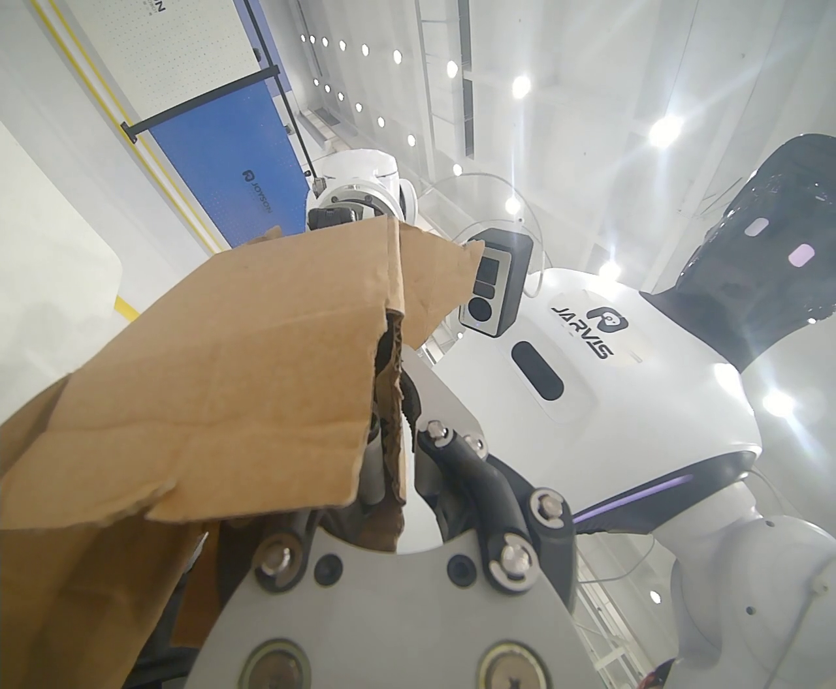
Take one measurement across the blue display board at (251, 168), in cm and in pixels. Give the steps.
Actual size ≈ 87.0 cm
Edges: (192, 193), (293, 151)
Size in the image = √((293 - 192)² + (193 - 151)²) = 109 px
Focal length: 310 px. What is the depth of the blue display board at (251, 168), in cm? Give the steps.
Depth = focal length · actual size / size in the image = 310 · 87.0 / 109 = 247.4 cm
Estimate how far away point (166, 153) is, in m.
2.16
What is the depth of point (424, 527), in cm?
32.0
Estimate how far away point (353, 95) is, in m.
6.24
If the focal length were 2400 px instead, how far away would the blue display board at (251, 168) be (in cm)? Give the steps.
Depth = focal length · actual size / size in the image = 2400 · 87.0 / 109 = 1915.6 cm
